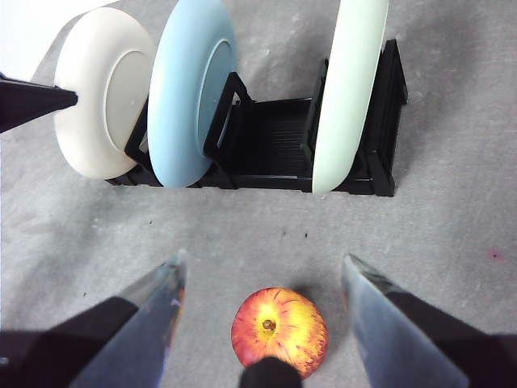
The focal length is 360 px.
[request] How far forward is the apple seen at (279,327), measured from the fingertips along where the gripper points?
A: 20.2 centimeters B: 10.0 centimeters
[reply] B: 10.0 centimeters
[request] Is the gripper's aim off the apple seen at (279,327) by no more than 4.9 centimeters?
A: No B: Yes
[reply] A: No
